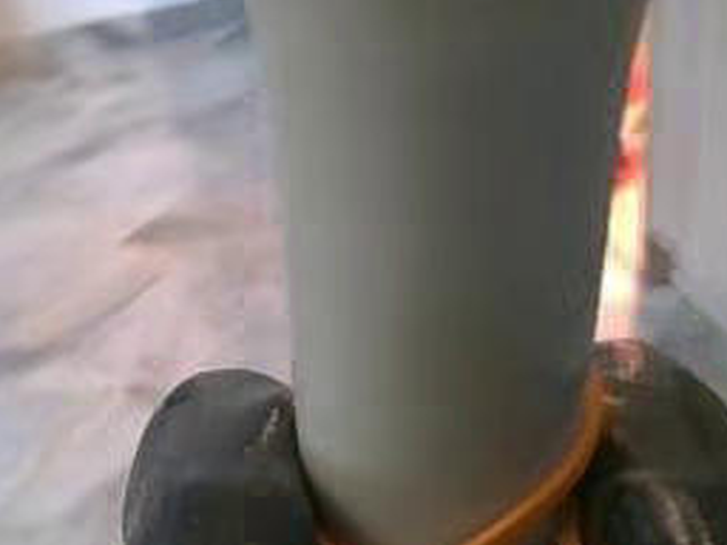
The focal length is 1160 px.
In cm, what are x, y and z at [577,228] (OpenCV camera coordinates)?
(1.3, -0.3, 6.9)

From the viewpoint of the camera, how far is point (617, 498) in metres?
0.07

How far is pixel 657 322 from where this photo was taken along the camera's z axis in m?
1.49

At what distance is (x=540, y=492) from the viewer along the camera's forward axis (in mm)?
76

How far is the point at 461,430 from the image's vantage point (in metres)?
0.07

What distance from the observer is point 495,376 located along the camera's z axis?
70mm

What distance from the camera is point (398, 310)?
6.8 cm

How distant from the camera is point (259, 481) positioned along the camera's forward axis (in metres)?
0.07

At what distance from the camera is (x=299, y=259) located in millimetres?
72

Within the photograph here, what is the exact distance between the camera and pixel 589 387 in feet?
0.26
